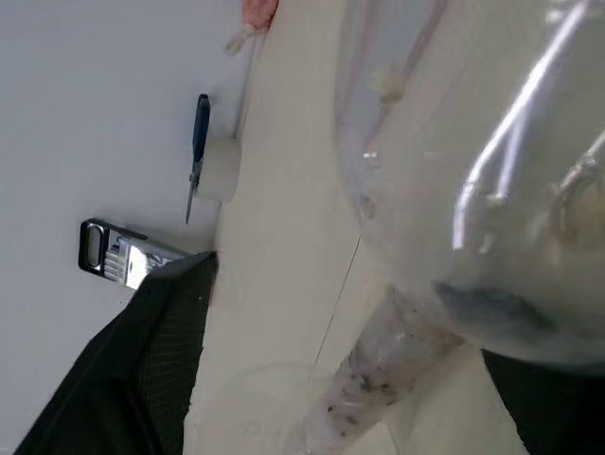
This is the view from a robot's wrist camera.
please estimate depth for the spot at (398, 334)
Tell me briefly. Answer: The camera depth at the spot at (398, 334) is 12.3 centimeters.
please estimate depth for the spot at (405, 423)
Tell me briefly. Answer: The camera depth at the spot at (405, 423) is 13.1 centimeters.
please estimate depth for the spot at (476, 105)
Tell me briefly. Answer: The camera depth at the spot at (476, 105) is 12.3 centimeters.
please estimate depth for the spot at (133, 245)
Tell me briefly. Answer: The camera depth at the spot at (133, 245) is 55.8 centimeters.
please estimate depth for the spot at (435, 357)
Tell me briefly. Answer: The camera depth at the spot at (435, 357) is 11.5 centimeters.
